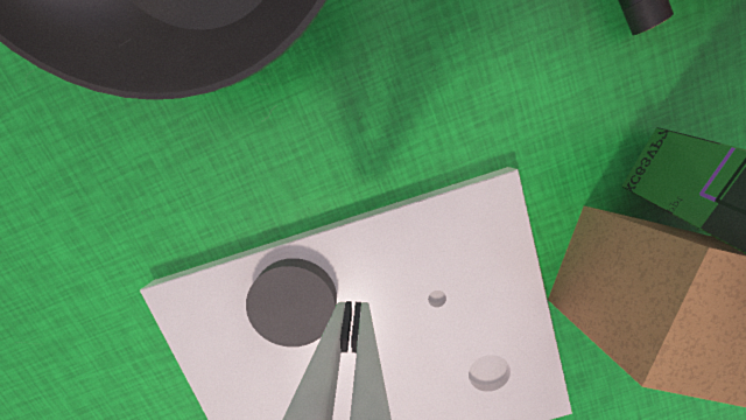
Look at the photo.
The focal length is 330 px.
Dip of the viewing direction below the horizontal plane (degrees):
77
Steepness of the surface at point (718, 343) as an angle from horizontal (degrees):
0
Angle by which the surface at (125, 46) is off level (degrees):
45
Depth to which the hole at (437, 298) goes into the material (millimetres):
4
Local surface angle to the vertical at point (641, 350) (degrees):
0
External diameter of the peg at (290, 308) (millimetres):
42
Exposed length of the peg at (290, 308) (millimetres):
10
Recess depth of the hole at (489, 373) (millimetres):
5
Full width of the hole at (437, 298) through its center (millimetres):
9
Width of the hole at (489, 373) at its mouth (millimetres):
23
